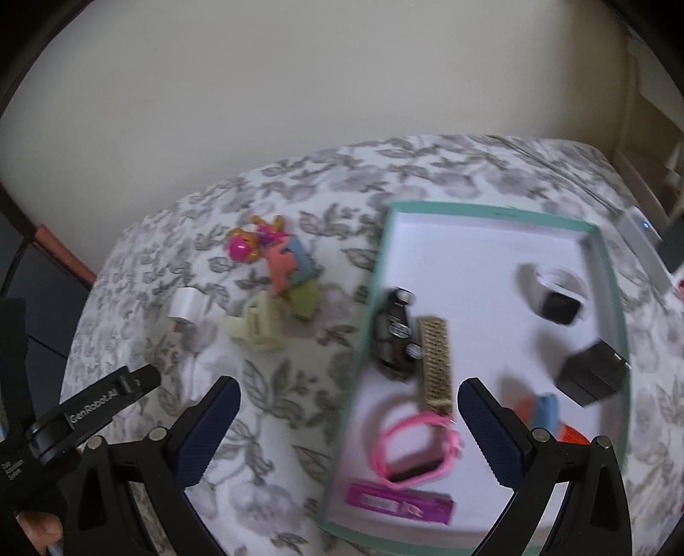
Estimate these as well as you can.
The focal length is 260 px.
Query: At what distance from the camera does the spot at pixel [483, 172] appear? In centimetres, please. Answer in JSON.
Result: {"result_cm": 28.1}
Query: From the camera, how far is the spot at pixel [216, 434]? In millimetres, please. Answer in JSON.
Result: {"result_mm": 79}
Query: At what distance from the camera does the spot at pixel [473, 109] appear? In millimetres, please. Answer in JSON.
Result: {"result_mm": 306}
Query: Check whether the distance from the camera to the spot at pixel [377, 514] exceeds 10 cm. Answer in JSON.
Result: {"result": true}
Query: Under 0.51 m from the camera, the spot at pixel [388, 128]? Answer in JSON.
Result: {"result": true}
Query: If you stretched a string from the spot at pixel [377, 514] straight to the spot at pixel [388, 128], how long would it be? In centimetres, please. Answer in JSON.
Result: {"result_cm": 50.2}
